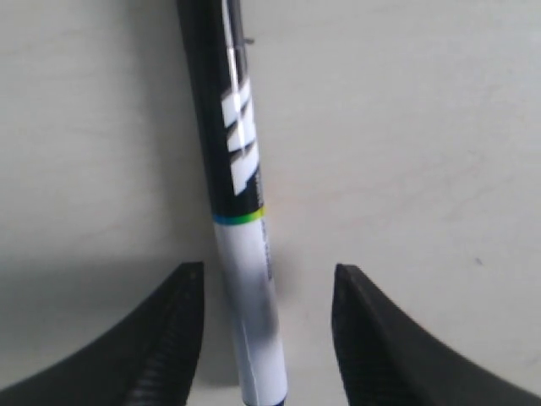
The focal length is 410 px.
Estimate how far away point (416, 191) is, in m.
0.126
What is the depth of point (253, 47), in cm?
10.8
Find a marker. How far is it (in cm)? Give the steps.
Position in the image: (211, 24)
Edge pixels: (211, 205), (261, 197)
Size in the image = √((261 - 211)² + (205 - 197)²) = 51 px
Real size ≈ 1.3 cm
Depth = focal length · real size / size in the image = 410 · 1.3 / 51 = 10.5 cm
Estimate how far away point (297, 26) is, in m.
0.107
